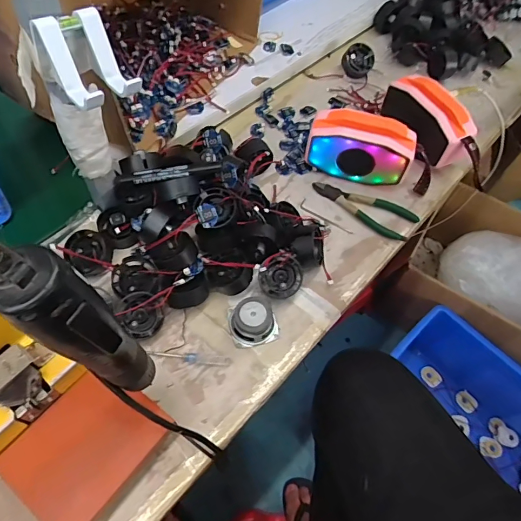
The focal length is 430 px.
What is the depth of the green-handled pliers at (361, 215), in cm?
60.9
